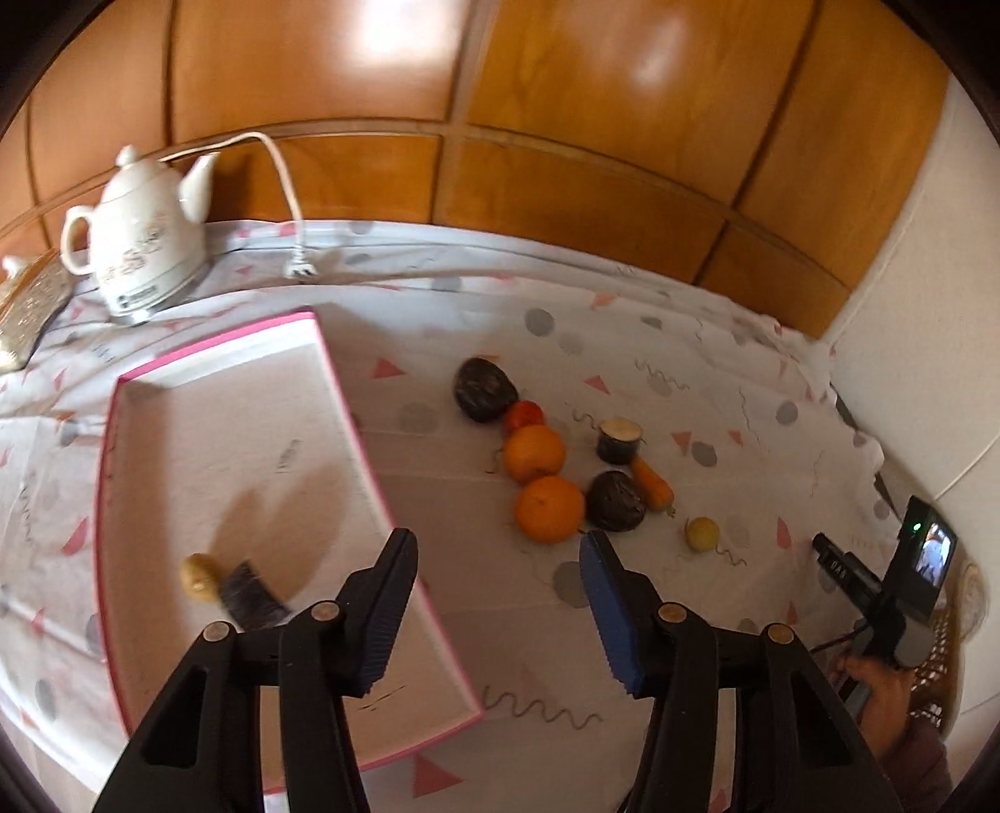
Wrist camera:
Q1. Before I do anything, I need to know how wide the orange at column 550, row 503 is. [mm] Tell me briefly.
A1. Approximately 41 mm.

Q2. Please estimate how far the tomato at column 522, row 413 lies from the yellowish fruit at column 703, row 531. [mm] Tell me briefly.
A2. I get 158 mm.

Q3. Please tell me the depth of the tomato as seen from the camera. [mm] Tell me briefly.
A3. I'd say 266 mm.

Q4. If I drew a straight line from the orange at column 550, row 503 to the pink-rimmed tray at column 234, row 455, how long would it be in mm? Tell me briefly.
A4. Roughly 206 mm.

